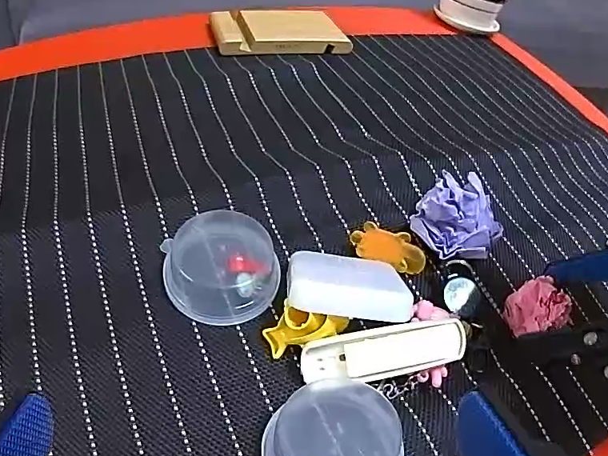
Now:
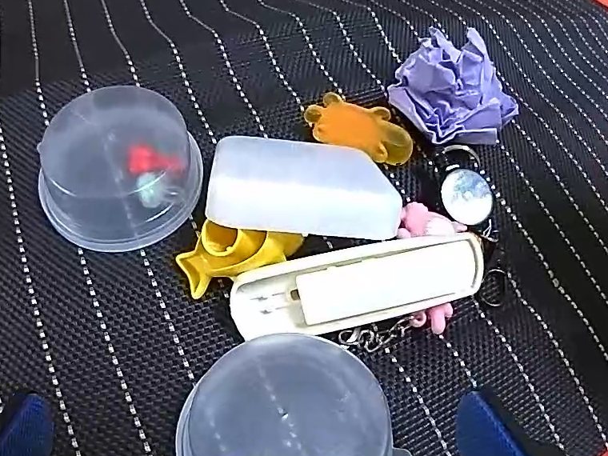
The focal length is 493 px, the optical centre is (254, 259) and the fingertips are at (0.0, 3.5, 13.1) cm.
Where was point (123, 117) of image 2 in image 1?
[224, 232]
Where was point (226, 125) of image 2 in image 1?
[295, 242]
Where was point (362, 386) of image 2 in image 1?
[385, 417]
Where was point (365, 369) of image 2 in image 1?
[388, 406]
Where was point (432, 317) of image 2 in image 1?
[432, 376]
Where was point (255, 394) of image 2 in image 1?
[316, 418]
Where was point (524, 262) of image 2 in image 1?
[504, 342]
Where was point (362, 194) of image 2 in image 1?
[389, 293]
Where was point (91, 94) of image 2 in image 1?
[202, 215]
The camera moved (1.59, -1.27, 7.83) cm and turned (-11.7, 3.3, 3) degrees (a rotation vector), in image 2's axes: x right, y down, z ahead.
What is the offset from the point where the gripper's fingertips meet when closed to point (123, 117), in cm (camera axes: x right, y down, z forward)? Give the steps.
In image 1: (224, 232)
Lens distortion: too large to triangulate
Depth ≈ 15.7 cm
Right of the camera ≈ -4.4 cm
Down from the camera ≈ -4.8 cm
Offset = (right, down, depth) − fingertips = (-4.4, -4.8, 15.7) − (0.0, 3.5, 13.1) = (-4.4, -8.3, 2.6) cm
Would closing now pinch that exact spot? no
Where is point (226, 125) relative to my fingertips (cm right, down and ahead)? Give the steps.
In image 1: (295, 242)
Lens distortion: small
With the camera's turn undone = (295, 242) rotated by (11.7, -3.3, -3) degrees = (264, 138)
Parallax in x = 264 − 226 = 38 px
Pixels from centre = 264 − 254 = 10 px
Depth = (focal length × move right − pixels from centre × move ahead) ÷ parallax = (493 × 1.59 − 10 × 7.83) ÷ 38 = (783.87 − 78.3) ÷ 38 = 705.57 ÷ 38 = 18.6 cm
Right of the camera ≈ -1.1 cm
Down from the camera ≈ -5.2 cm
Offset = (right, down, depth) − fingertips = (-1.1, -5.2, 18.6) − (0.0, 3.5, 13.1) = (-1.1, -8.7, 5.5) cm
Would closing now pinch that exact spot? no
